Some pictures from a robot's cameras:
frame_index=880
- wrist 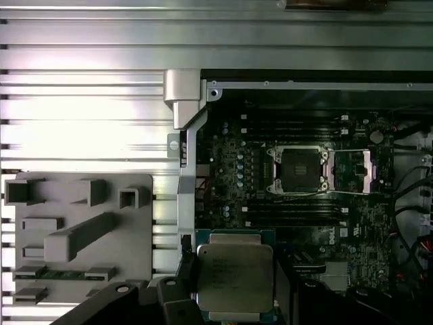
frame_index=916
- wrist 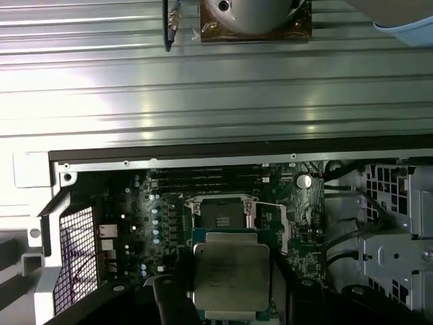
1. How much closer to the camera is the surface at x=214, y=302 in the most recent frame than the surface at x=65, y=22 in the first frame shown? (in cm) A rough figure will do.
28 cm
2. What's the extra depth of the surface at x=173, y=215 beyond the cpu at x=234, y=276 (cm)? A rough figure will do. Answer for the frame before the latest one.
About 28 cm
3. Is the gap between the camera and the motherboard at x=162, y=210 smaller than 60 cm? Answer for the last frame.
Yep
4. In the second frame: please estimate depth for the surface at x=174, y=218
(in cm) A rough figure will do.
About 37 cm
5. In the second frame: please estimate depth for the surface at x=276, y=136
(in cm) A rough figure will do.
About 38 cm
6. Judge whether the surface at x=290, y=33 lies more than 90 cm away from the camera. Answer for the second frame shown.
Nope
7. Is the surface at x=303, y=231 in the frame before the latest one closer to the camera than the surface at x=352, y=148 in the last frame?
Nope
